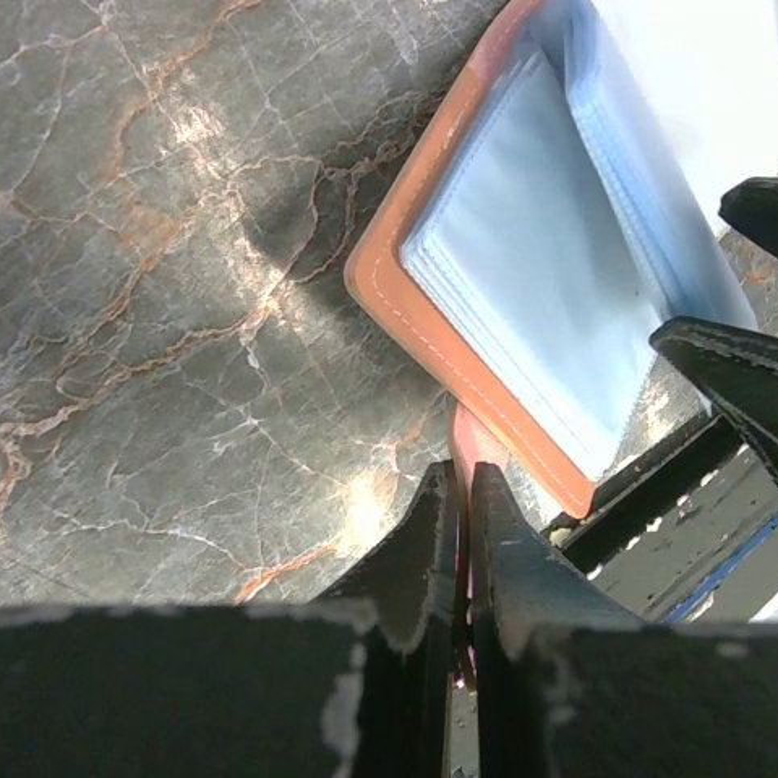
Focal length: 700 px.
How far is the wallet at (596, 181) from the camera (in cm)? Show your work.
Real size: about 9.1 cm
Edge pixels: (467, 64), (754, 324)
Size in pixels = sqrt((754 - 467)^2 + (324 - 64)^2) = 387 px
Depth = focal length * real size / size in pixels = 700 * 9.1 / 387 = 16.5 cm
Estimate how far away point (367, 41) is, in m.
0.142
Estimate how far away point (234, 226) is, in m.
0.139
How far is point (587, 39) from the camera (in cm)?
14.3
